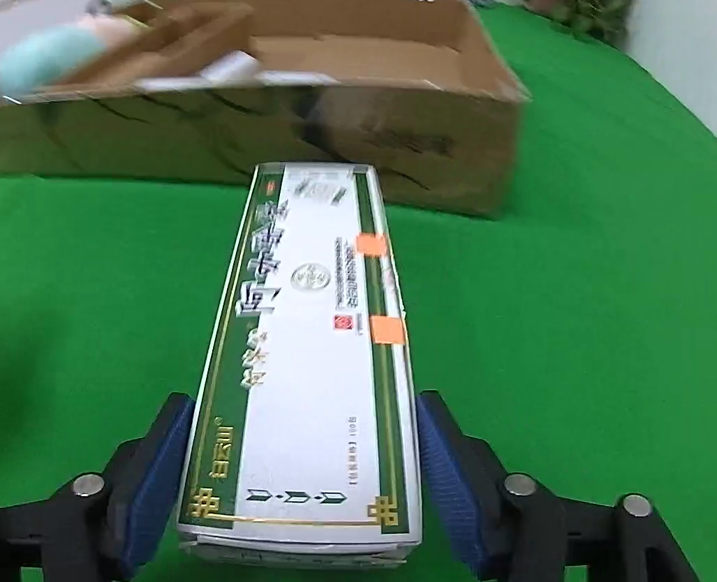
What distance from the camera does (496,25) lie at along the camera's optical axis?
696 mm

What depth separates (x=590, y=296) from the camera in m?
0.22

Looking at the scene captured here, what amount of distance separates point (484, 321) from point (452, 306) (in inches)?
0.70

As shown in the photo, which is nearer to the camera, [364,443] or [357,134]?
[364,443]

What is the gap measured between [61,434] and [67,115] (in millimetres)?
223

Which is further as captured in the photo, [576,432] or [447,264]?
[447,264]

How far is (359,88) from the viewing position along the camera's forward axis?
21.7 cm

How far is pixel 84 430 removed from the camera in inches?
5.76

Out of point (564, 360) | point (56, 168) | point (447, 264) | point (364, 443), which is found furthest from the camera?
point (56, 168)

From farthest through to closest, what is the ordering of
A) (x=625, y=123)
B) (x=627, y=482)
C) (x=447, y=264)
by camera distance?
(x=625, y=123) → (x=447, y=264) → (x=627, y=482)

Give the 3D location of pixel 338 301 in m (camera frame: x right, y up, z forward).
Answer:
(-0.007, -0.003, 0.144)

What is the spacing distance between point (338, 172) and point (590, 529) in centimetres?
18.7

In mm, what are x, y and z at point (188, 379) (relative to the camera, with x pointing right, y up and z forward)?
(-71, -38, 169)

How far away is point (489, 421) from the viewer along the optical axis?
0.17 meters

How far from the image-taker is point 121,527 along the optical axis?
0.199 ft

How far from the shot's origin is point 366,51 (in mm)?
435

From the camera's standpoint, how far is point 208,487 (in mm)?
93

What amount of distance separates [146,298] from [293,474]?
139 mm

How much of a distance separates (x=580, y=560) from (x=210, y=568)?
117 millimetres

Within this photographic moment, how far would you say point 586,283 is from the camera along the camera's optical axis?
0.23 meters

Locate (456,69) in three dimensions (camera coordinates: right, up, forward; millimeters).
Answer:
(112, 237, 414)

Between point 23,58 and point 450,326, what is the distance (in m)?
0.37
